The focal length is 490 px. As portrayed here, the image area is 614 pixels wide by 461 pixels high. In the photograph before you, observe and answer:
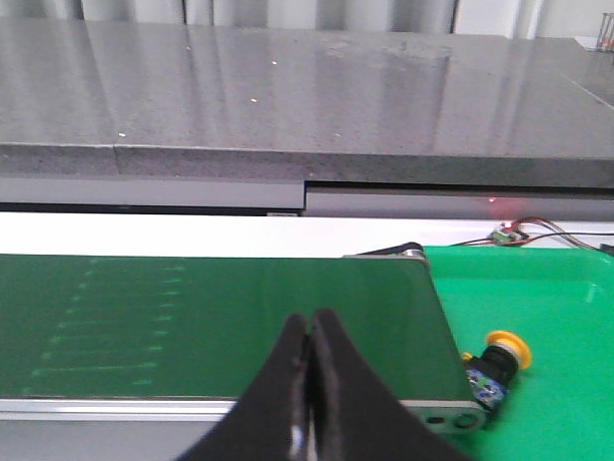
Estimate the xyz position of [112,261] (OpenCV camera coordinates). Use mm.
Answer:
(-173, 27, 443)

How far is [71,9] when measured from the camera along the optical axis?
110.4 centimetres

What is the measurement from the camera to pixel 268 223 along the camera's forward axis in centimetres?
62.7

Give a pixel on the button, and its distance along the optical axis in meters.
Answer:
(499, 363), 0.402 meters

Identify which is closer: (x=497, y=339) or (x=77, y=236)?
(x=497, y=339)

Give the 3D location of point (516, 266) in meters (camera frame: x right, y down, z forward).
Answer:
(0.226, 0.038, 0.530)

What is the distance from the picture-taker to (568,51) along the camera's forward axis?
104.4 centimetres

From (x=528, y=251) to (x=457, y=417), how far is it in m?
0.268

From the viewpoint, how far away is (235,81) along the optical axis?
79.6 cm

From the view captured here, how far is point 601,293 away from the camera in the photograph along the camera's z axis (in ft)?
1.697

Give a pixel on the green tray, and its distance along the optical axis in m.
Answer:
[570, 318], 0.489 m

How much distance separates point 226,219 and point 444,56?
0.613 m

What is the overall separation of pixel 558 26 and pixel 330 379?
130.1 centimetres

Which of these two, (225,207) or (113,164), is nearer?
(113,164)

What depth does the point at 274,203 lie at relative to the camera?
0.647 metres

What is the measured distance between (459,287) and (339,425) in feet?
1.590

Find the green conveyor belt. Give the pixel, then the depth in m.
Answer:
(210, 322), 0.386 m

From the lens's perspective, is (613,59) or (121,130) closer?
(121,130)

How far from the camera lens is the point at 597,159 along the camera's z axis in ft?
1.923

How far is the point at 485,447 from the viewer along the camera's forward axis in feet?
1.224
